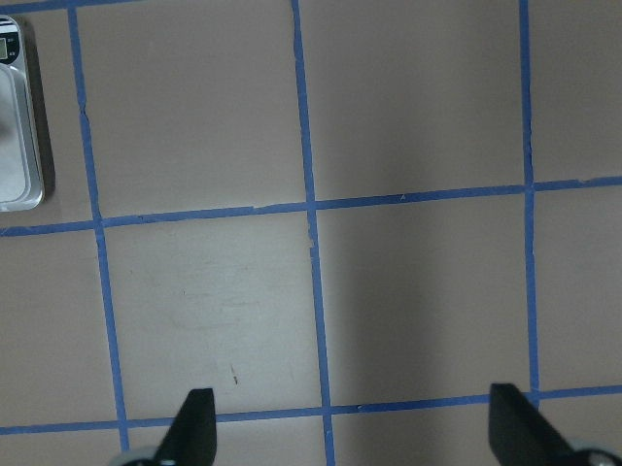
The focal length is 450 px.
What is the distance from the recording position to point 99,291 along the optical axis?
0.51m

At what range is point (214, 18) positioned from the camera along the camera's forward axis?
48.1 cm

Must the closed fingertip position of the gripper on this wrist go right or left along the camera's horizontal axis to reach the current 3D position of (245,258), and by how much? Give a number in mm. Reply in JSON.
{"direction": "left", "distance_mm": 91}

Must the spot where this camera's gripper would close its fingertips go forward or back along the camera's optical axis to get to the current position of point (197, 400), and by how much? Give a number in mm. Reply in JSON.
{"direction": "back", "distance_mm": 25}

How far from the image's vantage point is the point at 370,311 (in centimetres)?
51.0

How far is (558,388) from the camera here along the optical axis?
516 mm

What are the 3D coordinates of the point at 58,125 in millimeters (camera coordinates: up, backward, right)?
(118, -495, -283)

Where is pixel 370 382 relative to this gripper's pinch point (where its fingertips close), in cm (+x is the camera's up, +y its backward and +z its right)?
(-11.6, -35.8, 5.2)

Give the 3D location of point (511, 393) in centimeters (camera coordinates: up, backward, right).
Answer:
(-4.8, -13.5, 5.9)

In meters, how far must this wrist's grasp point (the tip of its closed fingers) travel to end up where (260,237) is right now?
0.35

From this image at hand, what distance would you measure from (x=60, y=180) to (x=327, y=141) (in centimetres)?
30.0

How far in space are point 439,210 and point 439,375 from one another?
190 mm

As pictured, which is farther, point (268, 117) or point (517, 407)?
point (268, 117)

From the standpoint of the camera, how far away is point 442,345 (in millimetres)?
513

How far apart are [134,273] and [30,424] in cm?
22.6

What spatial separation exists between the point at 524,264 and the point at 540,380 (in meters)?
0.14

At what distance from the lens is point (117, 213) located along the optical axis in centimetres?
50.4

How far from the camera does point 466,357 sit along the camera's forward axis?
51.4cm

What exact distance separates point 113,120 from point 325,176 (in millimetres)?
241

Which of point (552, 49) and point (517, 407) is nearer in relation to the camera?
point (517, 407)

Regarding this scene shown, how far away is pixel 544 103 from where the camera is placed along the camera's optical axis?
0.48m

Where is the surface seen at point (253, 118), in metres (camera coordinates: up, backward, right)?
(0.124, -0.491, -0.068)

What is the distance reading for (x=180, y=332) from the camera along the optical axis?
516mm

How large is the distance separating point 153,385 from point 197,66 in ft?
1.20

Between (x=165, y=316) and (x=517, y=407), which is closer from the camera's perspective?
(x=517, y=407)
